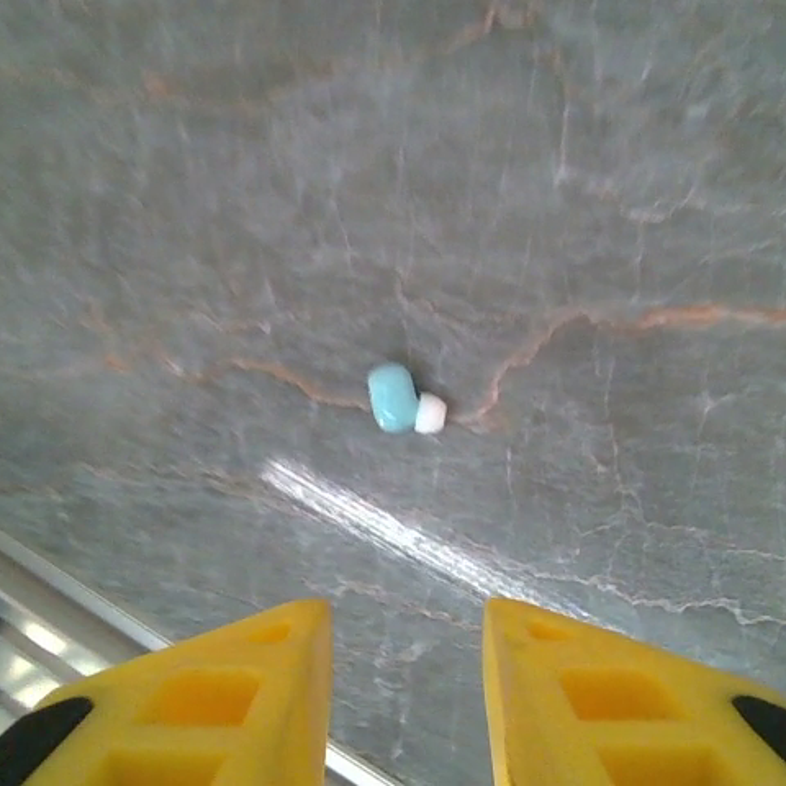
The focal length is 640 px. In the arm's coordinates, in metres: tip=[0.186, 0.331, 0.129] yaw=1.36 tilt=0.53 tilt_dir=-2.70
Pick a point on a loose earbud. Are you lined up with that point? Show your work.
Loose earbud: pixel (397, 398)
Spot straight below the gripper: (528, 490)
Gap right in the image ≈ -0.039 m
Gap up in the image ≈ 0.028 m
Image right, in the arm's axes = (cos(yaw), sin(yaw)) = (cos(1.36), sin(1.36)) = (0.209, 0.978)
Image up, in the arm's axes = (-sin(yaw), cos(yaw)) = (-0.978, 0.209)
Move = gap right * image right + gap up * image up = -0.039 * (0.209, 0.978) + 0.028 * (-0.978, 0.209) = (-0.036, -0.032) m
Goal = tip + move = (0.186, 0.331) + (-0.036, -0.032) = (0.150, 0.299) m
Distance to move = sqrt((-0.036)^2 + (-0.032)^2) = 0.048 m
Lined up (within 0.02 m)? 0.048 >= 0.02, so no
